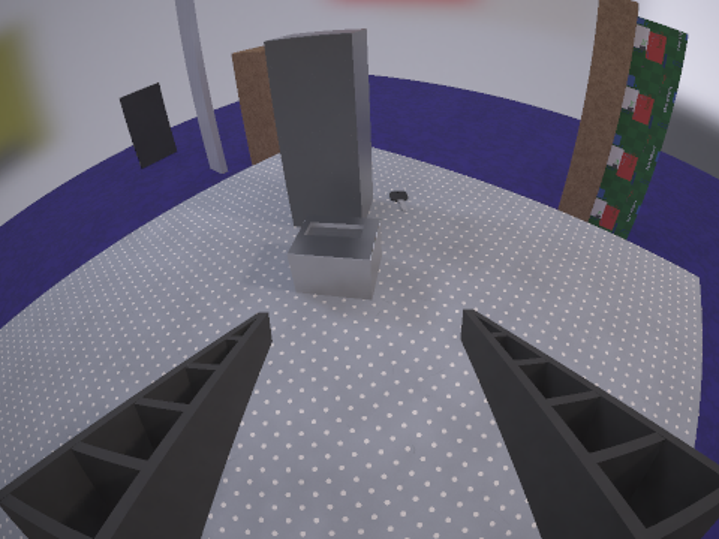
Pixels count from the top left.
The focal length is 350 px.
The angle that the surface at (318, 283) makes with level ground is 90 deg.
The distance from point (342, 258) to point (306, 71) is 193 mm.
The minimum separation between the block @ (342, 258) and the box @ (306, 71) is 46 mm.
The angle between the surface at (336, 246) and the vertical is 89 deg.
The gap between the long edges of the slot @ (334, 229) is 22 mm.
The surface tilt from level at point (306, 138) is 90 deg.
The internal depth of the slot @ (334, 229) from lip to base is 5 mm.
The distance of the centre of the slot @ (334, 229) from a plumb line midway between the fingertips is 194 mm.
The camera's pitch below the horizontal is 42 deg.
